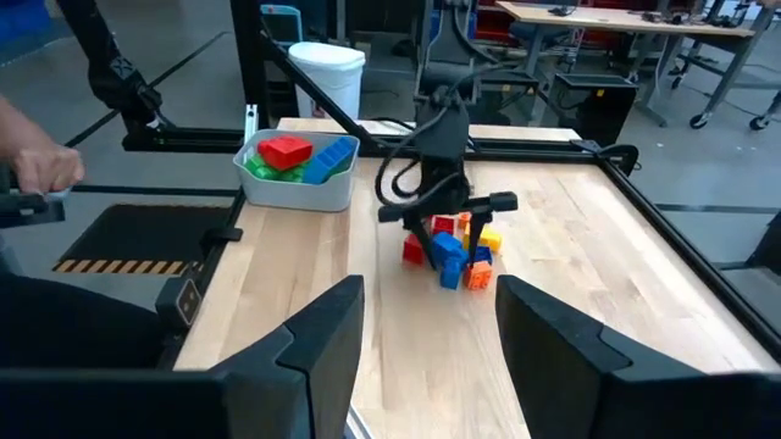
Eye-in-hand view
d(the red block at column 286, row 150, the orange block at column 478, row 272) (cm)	37
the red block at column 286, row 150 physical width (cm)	8
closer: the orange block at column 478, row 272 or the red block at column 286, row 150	orange block
